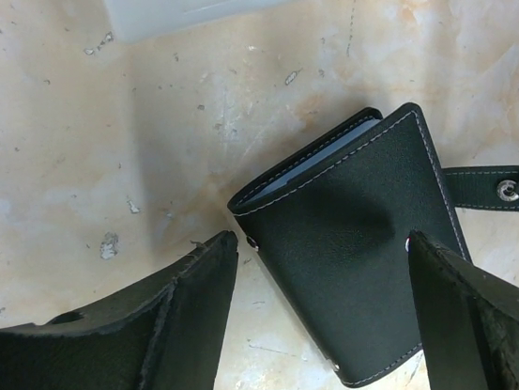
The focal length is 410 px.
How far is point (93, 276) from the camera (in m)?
0.133
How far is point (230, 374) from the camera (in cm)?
16.7
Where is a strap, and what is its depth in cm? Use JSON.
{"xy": [480, 185], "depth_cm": 17.9}
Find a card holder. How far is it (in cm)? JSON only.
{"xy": [328, 213], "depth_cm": 14.6}
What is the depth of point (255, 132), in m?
0.149
